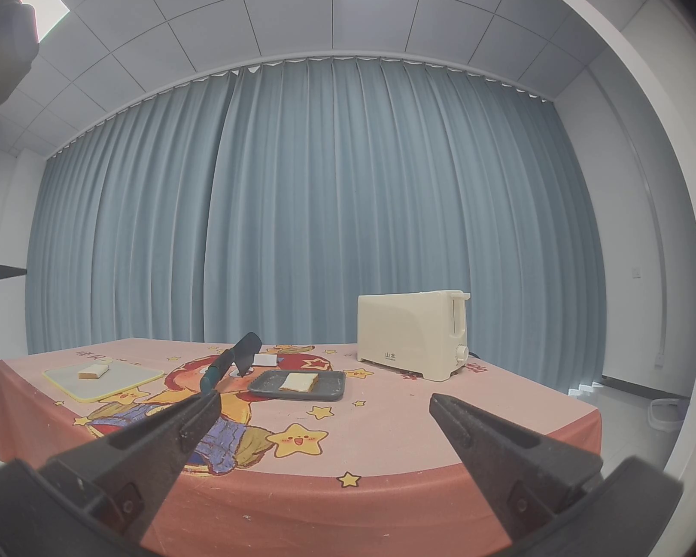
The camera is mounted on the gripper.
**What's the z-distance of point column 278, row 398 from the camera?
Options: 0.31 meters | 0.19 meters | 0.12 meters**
0.31 meters

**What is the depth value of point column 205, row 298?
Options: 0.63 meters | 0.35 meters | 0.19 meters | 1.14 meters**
1.14 meters

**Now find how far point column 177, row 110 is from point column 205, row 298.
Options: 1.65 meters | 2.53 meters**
1.65 meters

